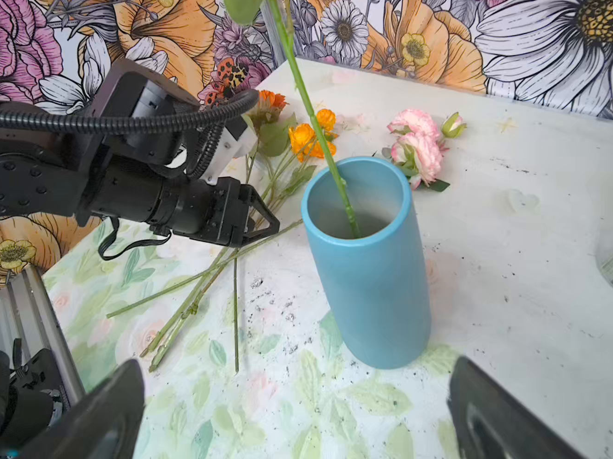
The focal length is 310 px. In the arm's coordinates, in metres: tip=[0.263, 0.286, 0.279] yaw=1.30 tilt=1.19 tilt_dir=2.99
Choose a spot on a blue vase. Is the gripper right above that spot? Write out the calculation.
Blue vase: pixel (369, 270)
Where the gripper would land: (375, 445)
Error right in the picture: about 0.026 m
Error up in the picture: about 0.071 m
Picture right, in the arm's axes = (cos(yaw), sin(yaw)) = (cos(1.30), sin(1.30)) = (0.267, 0.964)
Picture up, in the arm's axes = (-sin(yaw), cos(yaw)) = (-0.964, 0.267)
Move = error right * picture right + error up * picture up = 0.026 * (0.267, 0.964) + 0.071 * (-0.964, 0.267) = (-0.062, 0.044) m
Target = tip + move = (0.263, 0.286) + (-0.062, 0.044) = (0.201, 0.330) m
Length of the move = sqrt((-0.062)^2 + 0.044^2) = 0.076 m
Lined up (within 0.02 m)? 0.076 >= 0.02, so no
